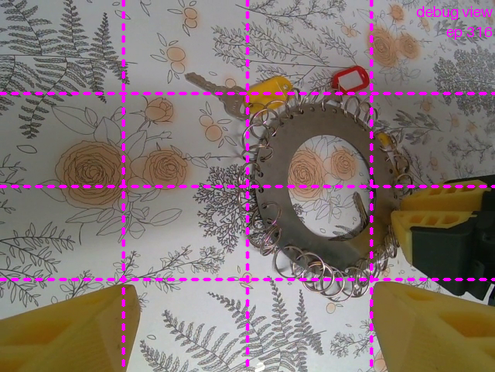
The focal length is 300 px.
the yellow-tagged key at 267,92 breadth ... 2.3 centimetres
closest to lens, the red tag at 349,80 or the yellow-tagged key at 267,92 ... The yellow-tagged key
